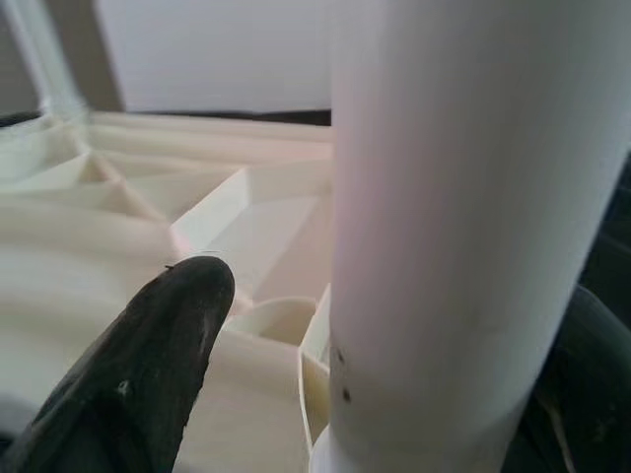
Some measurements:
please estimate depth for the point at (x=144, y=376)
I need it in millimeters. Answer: About 62 mm
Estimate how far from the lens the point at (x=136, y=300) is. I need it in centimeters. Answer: About 7.3 cm
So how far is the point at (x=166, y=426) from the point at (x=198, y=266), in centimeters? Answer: About 3.1 cm
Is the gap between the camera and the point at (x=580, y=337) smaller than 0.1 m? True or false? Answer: True
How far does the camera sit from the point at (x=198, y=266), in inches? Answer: About 3.3 in
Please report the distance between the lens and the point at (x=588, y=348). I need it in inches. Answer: About 2.4 in
